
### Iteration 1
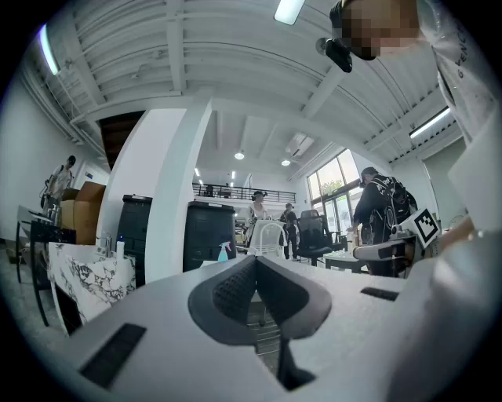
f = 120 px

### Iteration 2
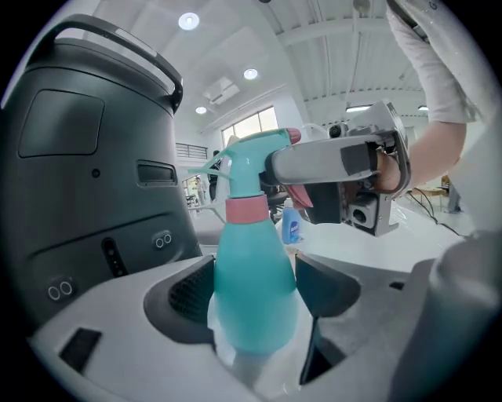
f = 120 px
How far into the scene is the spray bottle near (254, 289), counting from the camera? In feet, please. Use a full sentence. The estimated depth of the spray bottle near (254, 289) from the camera is 0.3 ft.
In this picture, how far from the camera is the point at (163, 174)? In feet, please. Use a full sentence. The range from the camera to the point at (163, 174) is 0.9 ft.
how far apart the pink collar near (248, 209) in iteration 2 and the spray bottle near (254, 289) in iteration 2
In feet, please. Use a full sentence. The distance from the pink collar near (248, 209) in iteration 2 to the spray bottle near (254, 289) in iteration 2 is 0.2 ft.
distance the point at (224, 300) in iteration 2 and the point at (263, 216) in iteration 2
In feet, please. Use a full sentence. The 3D distance between the point at (224, 300) in iteration 2 and the point at (263, 216) in iteration 2 comes to 0.3 ft.
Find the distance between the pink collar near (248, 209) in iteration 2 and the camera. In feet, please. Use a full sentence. Measured from the camera, the pink collar near (248, 209) in iteration 2 is 0.3 ft away.
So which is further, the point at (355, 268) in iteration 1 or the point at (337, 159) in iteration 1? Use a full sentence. Given the point at (355, 268) in iteration 1 and the point at (337, 159) in iteration 1, the farther one from the lens is the point at (337, 159) in iteration 1.
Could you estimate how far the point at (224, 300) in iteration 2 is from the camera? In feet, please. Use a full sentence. The point at (224, 300) in iteration 2 appears at a camera distance of 0.3 ft.
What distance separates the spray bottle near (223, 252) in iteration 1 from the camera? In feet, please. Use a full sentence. Seen from the camera, the spray bottle near (223, 252) in iteration 1 lies at a depth of 2.7 ft.
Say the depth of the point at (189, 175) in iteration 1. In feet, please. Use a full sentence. The range from the camera to the point at (189, 175) in iteration 1 is 3.2 ft.
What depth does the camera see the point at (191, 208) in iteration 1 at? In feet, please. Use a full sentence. The point at (191, 208) in iteration 1 appears at a camera distance of 3.4 ft.
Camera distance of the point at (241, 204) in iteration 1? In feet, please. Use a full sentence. From where the picture was taken, the point at (241, 204) in iteration 1 is about 20.8 ft away.
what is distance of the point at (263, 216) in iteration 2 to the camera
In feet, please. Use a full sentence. The distance from the camera to the point at (263, 216) in iteration 2 is 0.3 ft.
